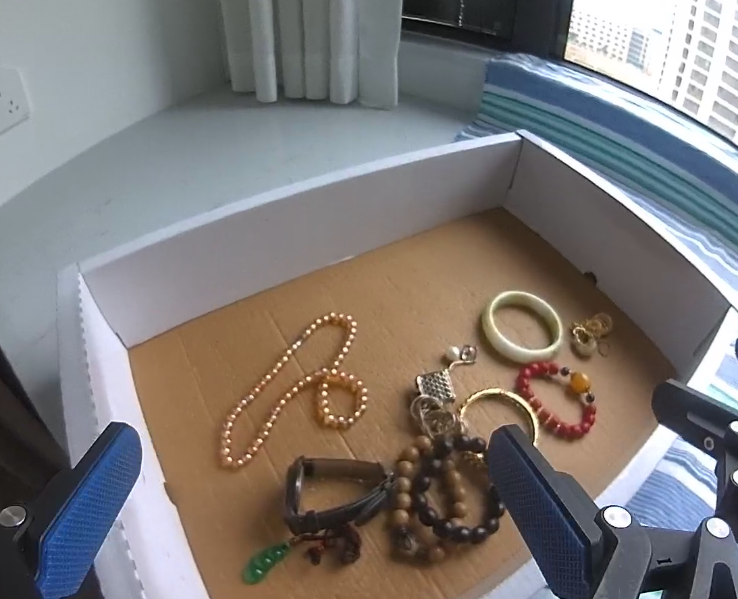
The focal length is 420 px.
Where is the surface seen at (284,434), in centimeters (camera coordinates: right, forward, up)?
(-5.8, 27.8, -9.5)

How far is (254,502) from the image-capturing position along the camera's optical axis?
0.793ft

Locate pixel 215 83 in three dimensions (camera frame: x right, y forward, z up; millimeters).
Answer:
(-313, 767, 468)

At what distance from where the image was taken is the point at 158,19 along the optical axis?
57.7cm

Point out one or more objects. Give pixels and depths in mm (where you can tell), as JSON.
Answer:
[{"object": "pale jade bangle", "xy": [488, 328]}, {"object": "white ledge", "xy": [248, 152], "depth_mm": 568}, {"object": "watch", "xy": [316, 490], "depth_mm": 250}, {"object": "dark bead bracelet", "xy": [451, 537]}, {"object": "white box", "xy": [289, 213], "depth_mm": 325}, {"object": "pearl necklace", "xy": [289, 375]}]

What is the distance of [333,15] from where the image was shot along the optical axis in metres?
0.57

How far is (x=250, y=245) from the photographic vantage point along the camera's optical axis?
32.4cm

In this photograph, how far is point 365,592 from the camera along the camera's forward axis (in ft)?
0.68

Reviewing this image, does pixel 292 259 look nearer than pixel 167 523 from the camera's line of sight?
No

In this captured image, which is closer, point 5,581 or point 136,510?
point 5,581

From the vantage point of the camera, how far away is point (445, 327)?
354 millimetres

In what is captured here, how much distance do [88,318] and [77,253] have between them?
0.24 metres

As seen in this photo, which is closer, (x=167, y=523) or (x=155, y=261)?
(x=167, y=523)

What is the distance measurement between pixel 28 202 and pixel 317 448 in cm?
61.4

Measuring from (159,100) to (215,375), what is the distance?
0.66m

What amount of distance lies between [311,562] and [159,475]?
0.385 ft

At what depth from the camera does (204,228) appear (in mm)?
287

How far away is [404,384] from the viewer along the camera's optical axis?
313 millimetres
